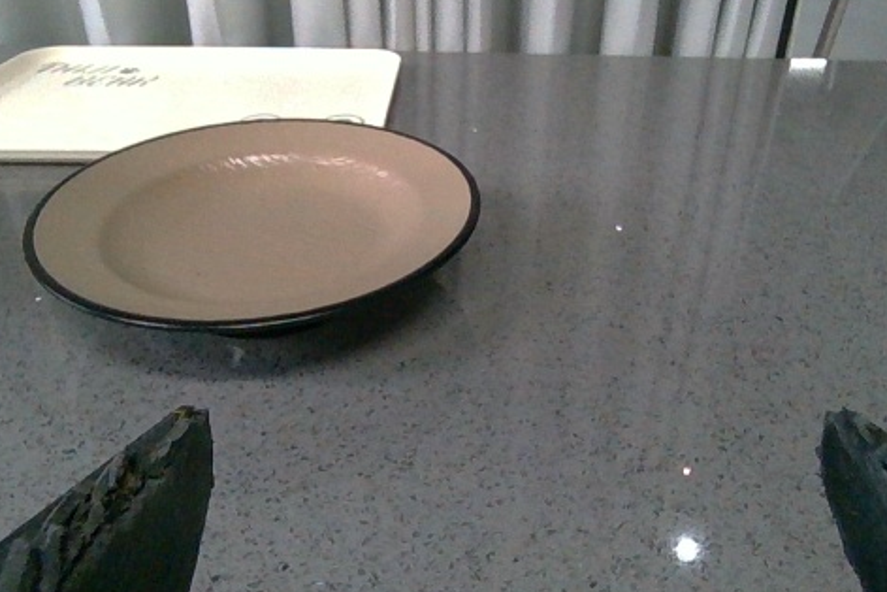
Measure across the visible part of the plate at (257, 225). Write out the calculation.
Actual span ≈ 21.2 cm
Edge pixels: (27, 228), (473, 228)
Span in pixels = 473 − 27 = 446 px
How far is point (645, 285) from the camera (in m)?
0.41
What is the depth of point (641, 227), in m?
0.46
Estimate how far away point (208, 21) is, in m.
0.79
